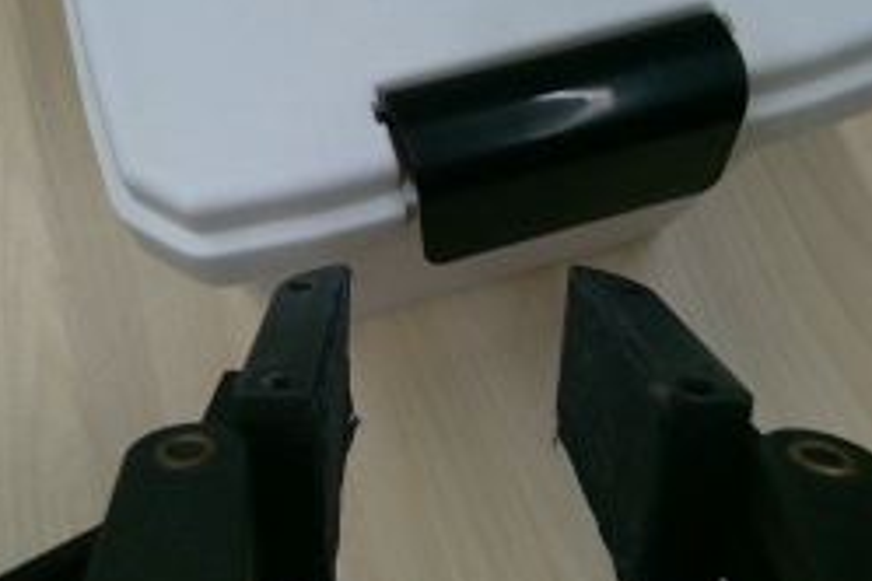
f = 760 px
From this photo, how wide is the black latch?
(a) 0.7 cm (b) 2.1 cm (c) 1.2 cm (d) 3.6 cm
d

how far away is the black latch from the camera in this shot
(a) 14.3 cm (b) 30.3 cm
a

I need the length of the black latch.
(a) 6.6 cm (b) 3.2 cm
a

